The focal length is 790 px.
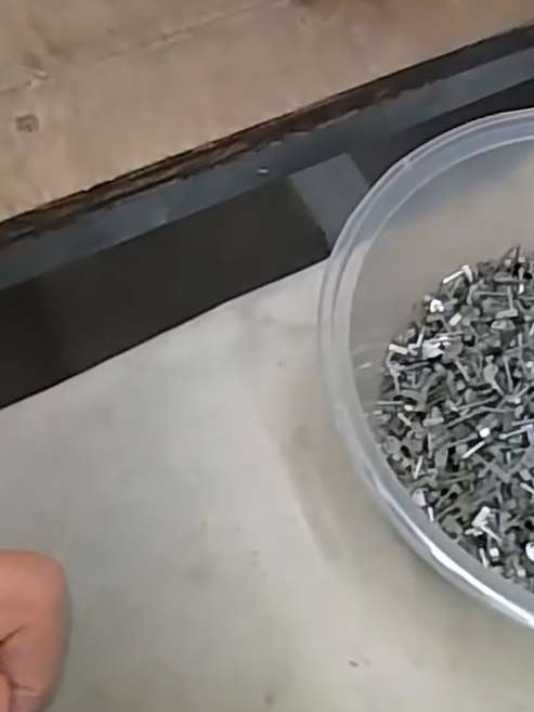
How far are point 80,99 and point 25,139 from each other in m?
0.024

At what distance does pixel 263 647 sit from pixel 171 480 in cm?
5.4

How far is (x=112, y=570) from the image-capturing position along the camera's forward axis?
230mm

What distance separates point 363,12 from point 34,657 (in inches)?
9.35

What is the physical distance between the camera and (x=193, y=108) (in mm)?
268

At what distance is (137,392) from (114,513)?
40 mm

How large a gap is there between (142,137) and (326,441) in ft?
0.387

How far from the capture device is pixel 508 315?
226 mm

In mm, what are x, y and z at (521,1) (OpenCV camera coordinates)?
(96, -134, 285)

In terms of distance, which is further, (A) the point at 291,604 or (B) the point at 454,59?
(B) the point at 454,59

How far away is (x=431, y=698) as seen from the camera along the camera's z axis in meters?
0.212

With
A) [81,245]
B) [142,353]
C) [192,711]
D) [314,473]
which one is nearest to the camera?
[192,711]

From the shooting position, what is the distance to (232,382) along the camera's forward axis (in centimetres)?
25.7

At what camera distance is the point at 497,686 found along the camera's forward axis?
21.4 centimetres

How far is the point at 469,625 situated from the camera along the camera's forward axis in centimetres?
22.0

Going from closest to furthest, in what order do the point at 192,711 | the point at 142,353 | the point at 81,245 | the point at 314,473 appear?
the point at 192,711 < the point at 314,473 < the point at 142,353 < the point at 81,245

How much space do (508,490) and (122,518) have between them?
0.361ft

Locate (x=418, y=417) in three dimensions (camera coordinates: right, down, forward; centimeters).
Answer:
(4.4, 1.8, 23.0)

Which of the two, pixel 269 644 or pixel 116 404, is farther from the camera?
pixel 116 404

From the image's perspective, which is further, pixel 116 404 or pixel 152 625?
pixel 116 404

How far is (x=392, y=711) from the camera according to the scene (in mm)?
211

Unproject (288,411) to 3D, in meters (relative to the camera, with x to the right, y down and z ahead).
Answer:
(0.007, 0.017, 0.248)

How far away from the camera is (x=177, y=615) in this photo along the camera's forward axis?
0.226 m
